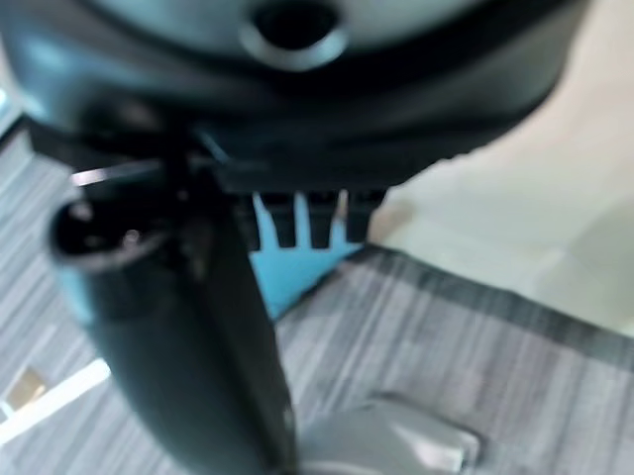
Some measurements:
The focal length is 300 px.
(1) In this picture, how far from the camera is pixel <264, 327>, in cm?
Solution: approximately 8.9cm
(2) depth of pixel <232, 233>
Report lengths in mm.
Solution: approximately 75mm
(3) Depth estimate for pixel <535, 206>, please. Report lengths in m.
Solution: approximately 0.329m
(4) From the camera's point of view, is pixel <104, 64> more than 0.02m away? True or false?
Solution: true
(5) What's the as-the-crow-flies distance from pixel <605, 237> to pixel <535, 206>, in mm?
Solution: approximately 78mm
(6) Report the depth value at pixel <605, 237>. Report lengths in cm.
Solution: approximately 31.8cm
